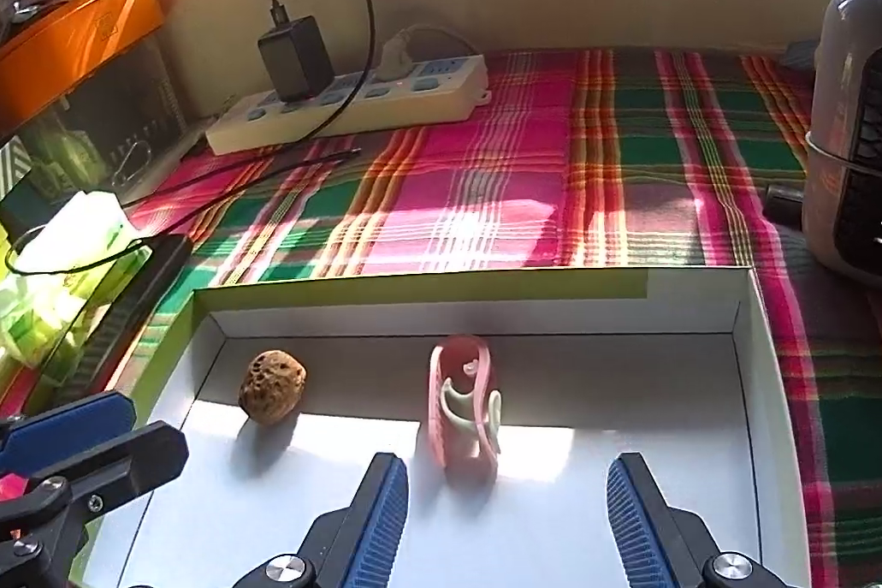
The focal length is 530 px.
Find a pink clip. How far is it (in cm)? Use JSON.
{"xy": [465, 402], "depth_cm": 17.8}
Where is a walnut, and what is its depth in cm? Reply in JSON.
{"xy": [275, 379], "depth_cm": 18.9}
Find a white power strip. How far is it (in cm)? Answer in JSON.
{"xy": [442, 89], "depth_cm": 34.2}
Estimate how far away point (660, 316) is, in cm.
19.0
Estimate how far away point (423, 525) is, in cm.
16.5
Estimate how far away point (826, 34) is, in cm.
14.8
